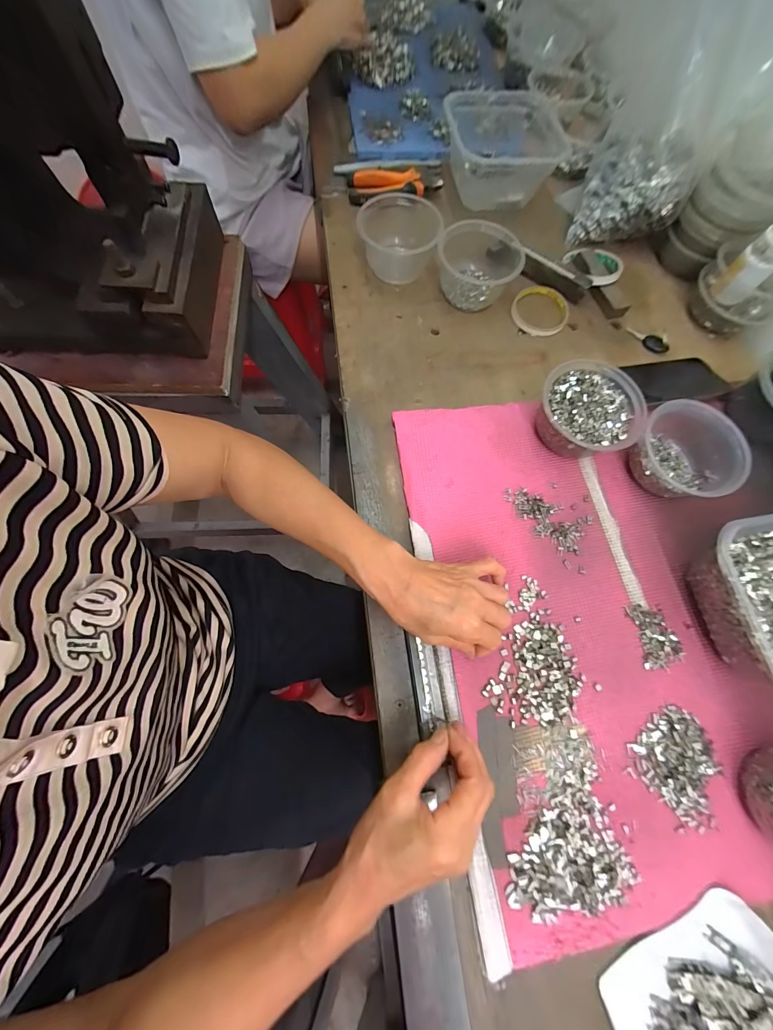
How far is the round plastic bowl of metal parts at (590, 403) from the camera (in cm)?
41.8
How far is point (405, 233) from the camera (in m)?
0.476
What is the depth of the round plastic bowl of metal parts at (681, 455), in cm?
40.5
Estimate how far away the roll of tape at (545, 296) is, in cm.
51.9
